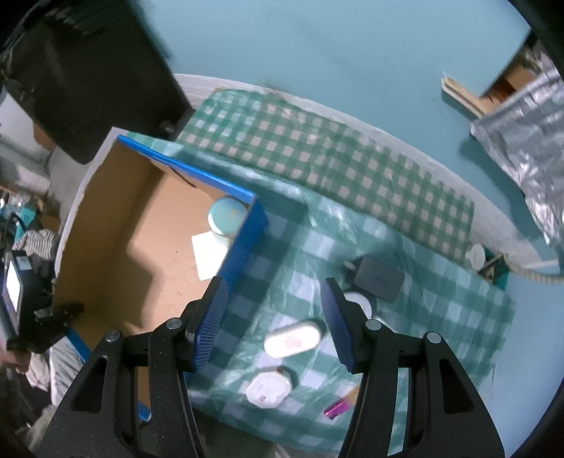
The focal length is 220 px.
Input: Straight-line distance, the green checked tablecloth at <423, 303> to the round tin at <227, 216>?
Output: roughly 29.6 cm
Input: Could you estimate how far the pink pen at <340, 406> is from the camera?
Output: roughly 22.5 cm
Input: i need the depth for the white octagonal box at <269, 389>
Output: roughly 23.0 cm
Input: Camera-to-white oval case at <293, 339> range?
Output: roughly 23.7 cm
